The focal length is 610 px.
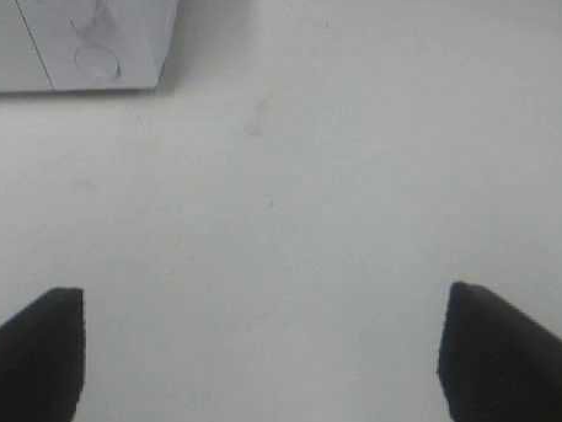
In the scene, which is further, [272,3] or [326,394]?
[272,3]

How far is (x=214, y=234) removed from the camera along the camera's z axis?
0.45 metres

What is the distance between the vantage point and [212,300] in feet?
1.37

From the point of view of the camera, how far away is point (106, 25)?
46.9cm

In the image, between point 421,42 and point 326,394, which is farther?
point 421,42

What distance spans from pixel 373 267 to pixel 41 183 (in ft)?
0.87

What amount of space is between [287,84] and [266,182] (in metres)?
0.11

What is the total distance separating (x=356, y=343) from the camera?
1.296 feet

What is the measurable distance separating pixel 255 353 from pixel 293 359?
0.02 m

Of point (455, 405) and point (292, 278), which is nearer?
point (455, 405)

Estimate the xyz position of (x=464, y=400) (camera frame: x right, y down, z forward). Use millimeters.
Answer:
(33, 34, 115)

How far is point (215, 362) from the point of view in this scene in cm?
39.2

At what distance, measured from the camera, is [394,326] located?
0.40 metres

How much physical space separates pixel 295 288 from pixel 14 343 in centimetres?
33.2

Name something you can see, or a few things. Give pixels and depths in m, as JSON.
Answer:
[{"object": "microwave", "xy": [91, 11], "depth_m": 0.441}]

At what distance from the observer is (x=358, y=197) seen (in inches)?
18.26

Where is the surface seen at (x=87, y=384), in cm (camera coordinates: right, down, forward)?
(-12.0, 10.7, 38.7)

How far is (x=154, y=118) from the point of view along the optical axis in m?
0.52
